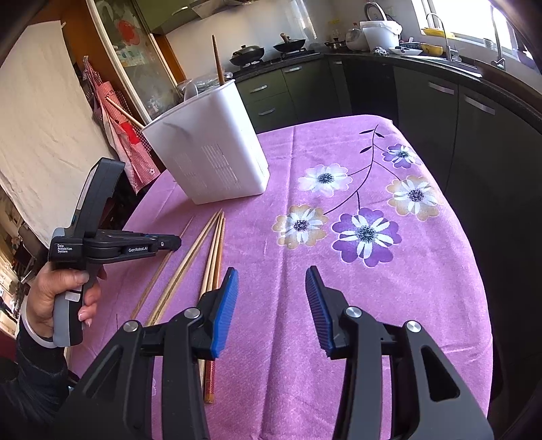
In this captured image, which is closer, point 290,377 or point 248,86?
point 290,377

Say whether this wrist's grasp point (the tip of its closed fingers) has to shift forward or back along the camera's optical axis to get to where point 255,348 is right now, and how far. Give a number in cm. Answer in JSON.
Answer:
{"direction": "forward", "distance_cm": 2.7}

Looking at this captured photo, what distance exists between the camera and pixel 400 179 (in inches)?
8.82

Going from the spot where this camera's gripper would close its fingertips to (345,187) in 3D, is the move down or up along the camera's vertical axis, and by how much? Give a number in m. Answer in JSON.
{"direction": "up", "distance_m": 0.082}

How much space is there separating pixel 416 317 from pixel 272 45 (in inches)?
89.54

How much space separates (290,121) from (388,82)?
3.418 ft

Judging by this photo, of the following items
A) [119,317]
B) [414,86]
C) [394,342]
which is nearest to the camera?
[394,342]

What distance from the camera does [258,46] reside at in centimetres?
134.2

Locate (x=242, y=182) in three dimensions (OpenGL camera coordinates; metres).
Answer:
(-0.037, 0.056, -0.282)

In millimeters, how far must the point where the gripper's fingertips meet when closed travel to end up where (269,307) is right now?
64

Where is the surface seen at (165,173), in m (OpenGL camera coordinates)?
(-0.289, 0.139, -0.519)

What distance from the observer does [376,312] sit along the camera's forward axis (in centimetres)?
14.2

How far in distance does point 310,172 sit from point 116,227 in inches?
99.49

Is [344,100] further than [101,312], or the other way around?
[344,100]

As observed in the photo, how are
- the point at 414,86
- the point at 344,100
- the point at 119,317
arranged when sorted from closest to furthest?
the point at 119,317
the point at 414,86
the point at 344,100

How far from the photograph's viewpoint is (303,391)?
0.389 ft

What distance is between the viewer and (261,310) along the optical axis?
0.180 m

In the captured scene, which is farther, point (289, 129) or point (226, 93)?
point (289, 129)

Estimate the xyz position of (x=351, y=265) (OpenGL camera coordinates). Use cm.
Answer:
(7.6, -3.8, -17.9)

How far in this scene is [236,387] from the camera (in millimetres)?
134

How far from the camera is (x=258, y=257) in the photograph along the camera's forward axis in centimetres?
22.2

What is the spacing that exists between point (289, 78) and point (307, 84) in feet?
0.537

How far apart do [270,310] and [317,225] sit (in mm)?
104

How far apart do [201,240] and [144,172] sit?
3.746 feet

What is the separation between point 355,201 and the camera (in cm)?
22.8

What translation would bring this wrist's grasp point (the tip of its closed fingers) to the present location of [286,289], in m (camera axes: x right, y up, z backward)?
(0.015, -0.025, -0.057)

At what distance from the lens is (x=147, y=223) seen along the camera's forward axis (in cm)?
36.6
